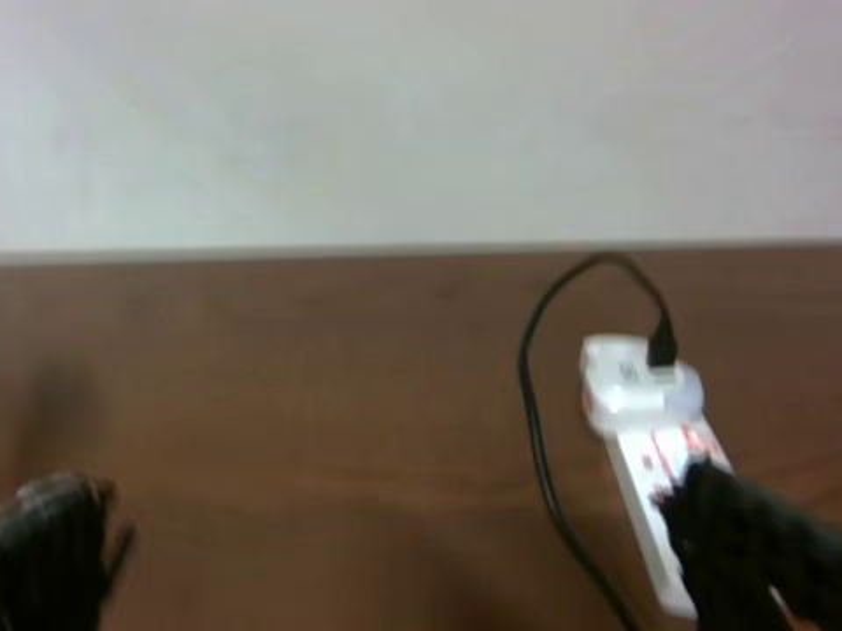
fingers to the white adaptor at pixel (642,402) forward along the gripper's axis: 0.228 meters
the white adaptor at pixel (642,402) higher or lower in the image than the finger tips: higher
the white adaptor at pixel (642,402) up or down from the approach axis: down
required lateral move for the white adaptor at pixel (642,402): right
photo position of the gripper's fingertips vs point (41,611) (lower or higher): higher
